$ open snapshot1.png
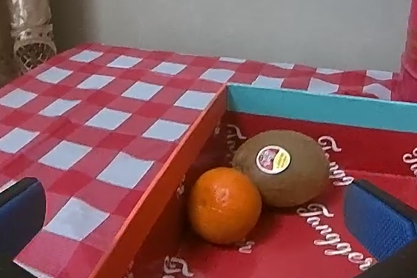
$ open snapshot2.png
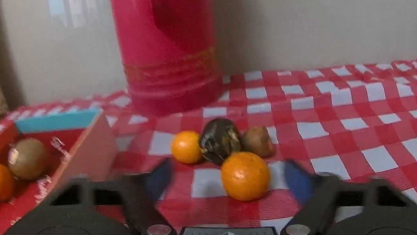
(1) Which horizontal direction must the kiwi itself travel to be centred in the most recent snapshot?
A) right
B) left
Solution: A)
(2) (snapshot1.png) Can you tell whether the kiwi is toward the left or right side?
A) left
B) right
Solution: B)
